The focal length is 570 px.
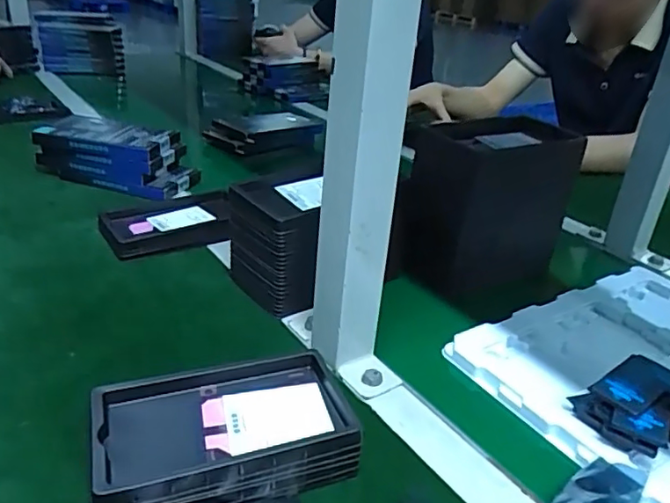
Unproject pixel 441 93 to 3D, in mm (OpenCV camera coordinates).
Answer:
(223, -329, 1191)

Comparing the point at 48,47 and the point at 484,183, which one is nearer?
the point at 484,183

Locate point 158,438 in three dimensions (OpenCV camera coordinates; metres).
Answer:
(-0.113, 0.120, 0.367)

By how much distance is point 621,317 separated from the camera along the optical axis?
581 mm

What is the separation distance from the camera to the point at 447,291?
0.61 metres

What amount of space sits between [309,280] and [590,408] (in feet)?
0.82

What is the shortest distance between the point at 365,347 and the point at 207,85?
1.44 meters

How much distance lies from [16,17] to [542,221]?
4.668 feet

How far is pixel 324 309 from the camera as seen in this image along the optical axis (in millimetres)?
516

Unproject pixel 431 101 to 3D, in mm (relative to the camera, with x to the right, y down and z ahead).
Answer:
(200, -311, 1185)

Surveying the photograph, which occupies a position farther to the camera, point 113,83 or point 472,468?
point 113,83

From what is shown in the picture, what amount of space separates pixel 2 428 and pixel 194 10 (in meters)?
1.60

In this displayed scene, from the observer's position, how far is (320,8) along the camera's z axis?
6.680 feet

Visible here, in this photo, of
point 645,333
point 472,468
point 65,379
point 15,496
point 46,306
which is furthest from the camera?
point 645,333

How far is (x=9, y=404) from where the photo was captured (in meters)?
0.41

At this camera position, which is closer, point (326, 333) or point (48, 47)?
point (326, 333)

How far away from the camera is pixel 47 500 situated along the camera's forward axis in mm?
347

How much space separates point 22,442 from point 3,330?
0.440ft

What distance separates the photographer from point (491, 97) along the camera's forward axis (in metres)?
1.32

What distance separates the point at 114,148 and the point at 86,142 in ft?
0.13

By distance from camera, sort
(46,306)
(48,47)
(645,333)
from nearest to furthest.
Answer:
(46,306) < (645,333) < (48,47)

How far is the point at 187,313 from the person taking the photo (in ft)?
1.75

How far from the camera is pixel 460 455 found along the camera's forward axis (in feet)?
1.34
